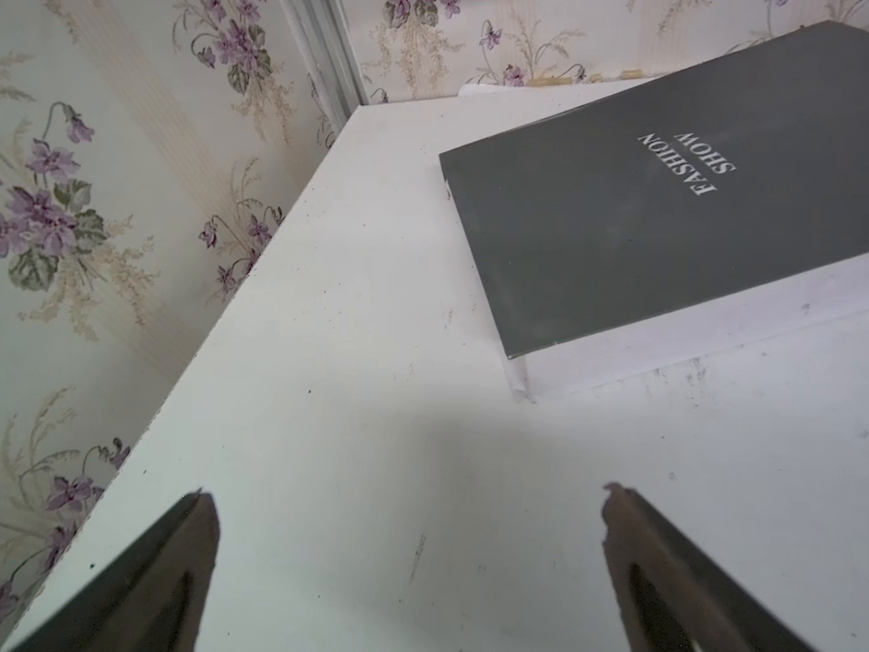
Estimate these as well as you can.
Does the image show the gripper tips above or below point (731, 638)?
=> above
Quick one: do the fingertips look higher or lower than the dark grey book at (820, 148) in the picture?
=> lower
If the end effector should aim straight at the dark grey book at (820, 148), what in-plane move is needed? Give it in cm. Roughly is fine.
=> right by 21, up by 4
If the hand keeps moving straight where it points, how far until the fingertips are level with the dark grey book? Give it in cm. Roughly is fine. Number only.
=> 16
